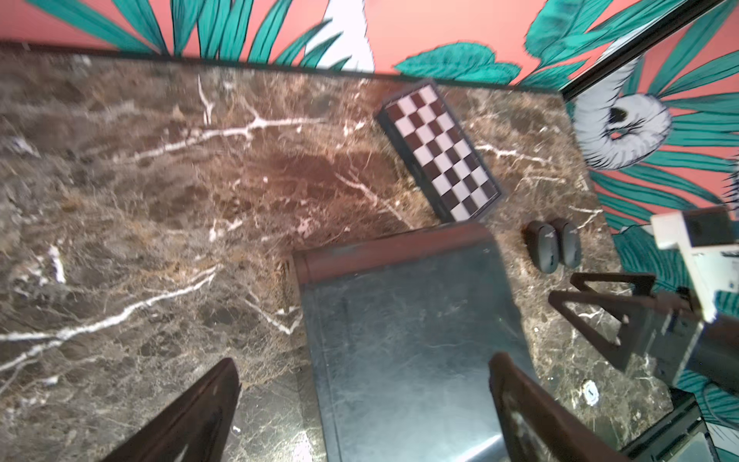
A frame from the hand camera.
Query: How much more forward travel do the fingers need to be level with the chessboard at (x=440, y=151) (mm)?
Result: 387 millimeters
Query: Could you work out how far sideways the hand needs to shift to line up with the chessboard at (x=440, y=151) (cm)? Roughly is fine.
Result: Right by 13 centimeters
